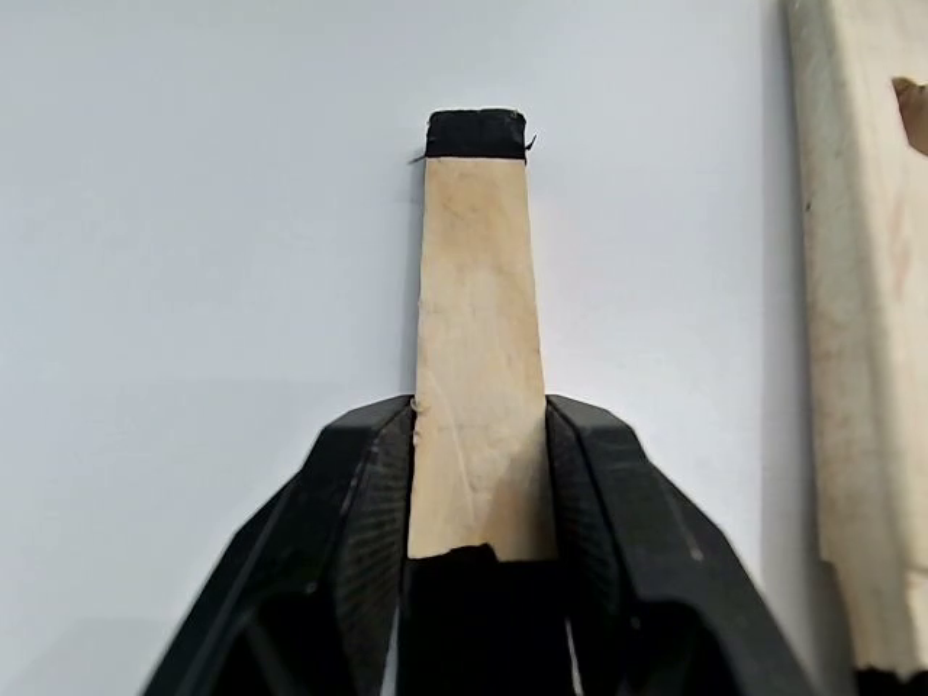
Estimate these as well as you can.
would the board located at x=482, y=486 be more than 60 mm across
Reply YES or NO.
NO

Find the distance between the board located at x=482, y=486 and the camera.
83 mm

